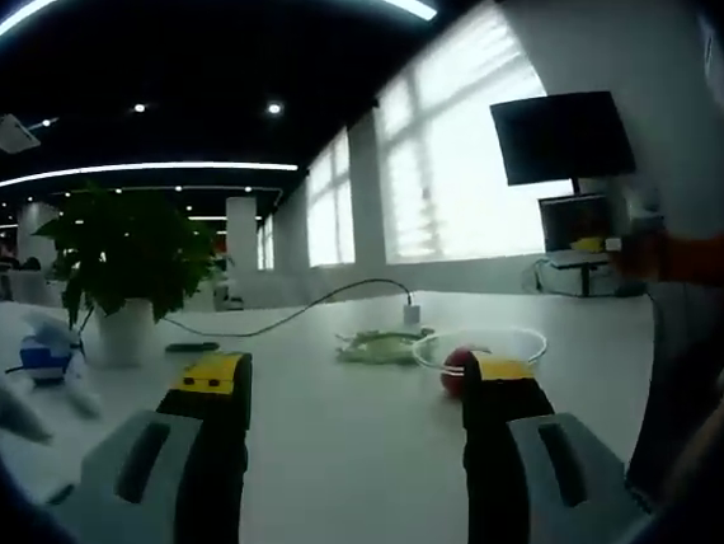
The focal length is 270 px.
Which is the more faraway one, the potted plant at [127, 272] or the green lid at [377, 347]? green lid
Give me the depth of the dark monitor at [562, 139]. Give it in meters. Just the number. 0.75
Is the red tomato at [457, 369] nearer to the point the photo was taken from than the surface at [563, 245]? Yes.
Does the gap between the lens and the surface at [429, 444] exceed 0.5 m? No.
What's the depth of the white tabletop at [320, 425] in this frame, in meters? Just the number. 0.25
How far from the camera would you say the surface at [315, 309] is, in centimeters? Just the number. 107
